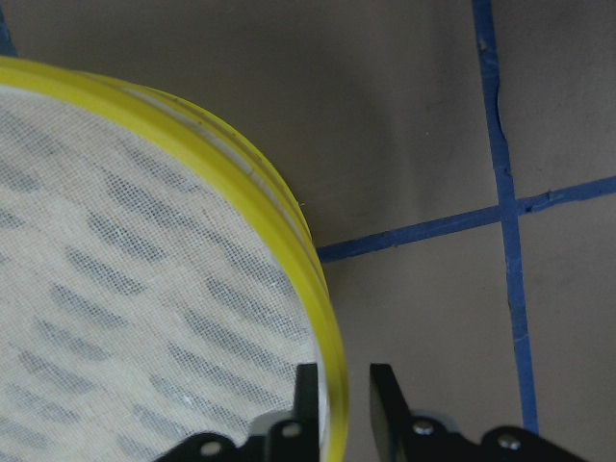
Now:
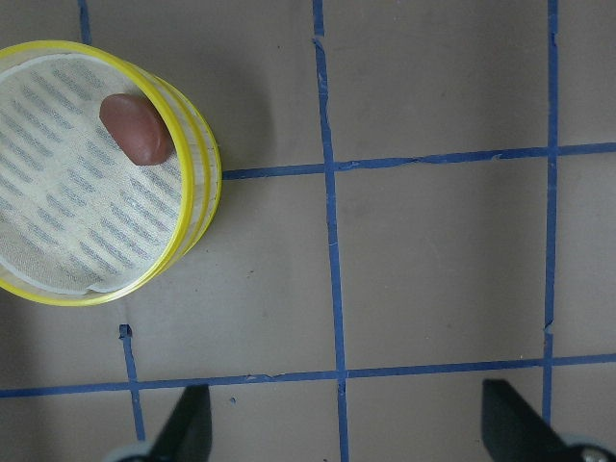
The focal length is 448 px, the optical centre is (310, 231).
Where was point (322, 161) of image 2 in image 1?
[495, 201]
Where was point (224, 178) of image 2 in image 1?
[323, 260]
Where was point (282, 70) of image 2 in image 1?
[407, 43]
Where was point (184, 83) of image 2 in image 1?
[218, 97]
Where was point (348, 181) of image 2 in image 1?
[543, 229]
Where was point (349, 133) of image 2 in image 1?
[542, 143]
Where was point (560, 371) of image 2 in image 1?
out of view
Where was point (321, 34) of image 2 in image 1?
out of view
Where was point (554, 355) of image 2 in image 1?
out of view
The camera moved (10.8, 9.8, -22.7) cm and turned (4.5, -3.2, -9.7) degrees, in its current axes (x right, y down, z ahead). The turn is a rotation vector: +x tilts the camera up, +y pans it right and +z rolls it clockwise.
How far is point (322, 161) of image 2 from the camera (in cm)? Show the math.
Match in image 1: (495, 201)
Lens distortion: small
Corrected for the turn = (495, 201) rotated by (-4.5, 3.2, 9.7) degrees = (525, 270)
Disparity in x = 525 - 322 = 203 px
Pixels from centre = 525 - 310 = 215 px
Depth = (focal length · move right - pixels from centre · move ahead) / disparity = (448 · 10.8 - 215 · (-22.7)) / 203 = (4838.4 - (-4880.5)) / 203 = 9718.9 / 203 = 47.9 cm
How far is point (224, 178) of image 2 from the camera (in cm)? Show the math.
Match in image 1: (323, 260)
Lens distortion: small
Corrected for the turn = (323, 260) rotated by (-4.5, 3.2, 9.7) degrees = (340, 299)
Disparity in y = 299 - 178 = 121 px
Pixels from centre = 299 - 231 = 68 px
Depth = (focal length · move down - pixels from centre · move ahead) / disparity = (448 · 9.8 - 68 · (-22.7)) / 121 = (4390.4 - (-1543.6)) / 121 = 5934 / 121 = 49.0 cm
